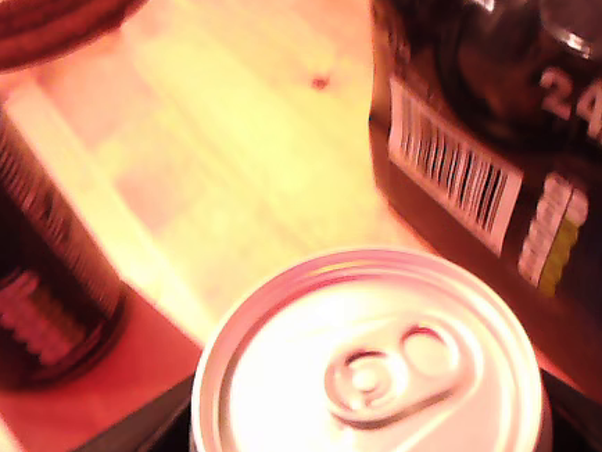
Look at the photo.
how far apart the point at <336, 287> and the point at <93, 7>
Measure in mm. Number only.
Answer:
337
Along the viewing direction, how far away is the point at <512, 318> in mm? Number only.
Answer:
100
What's the z-distance of the point at <562, 426> from the camera in mm? Number only.
Answer:
104
distance camera the point at <93, 7>
Measure in mm. Number only.
Answer:
390
The point at <187, 53>: less than 900 mm from camera? Answer yes or no.
Answer:
yes
Please report the distance between the lens and the point at <336, 287>. Measure in mm. Number only.
Answer:
111
Work out how far the point at <562, 426> is from the point at <40, 368>. Measure in mm. Number only.
Answer:
182
Say the depth of the point at <40, 368>. Measure in mm. Number only.
Answer:
226
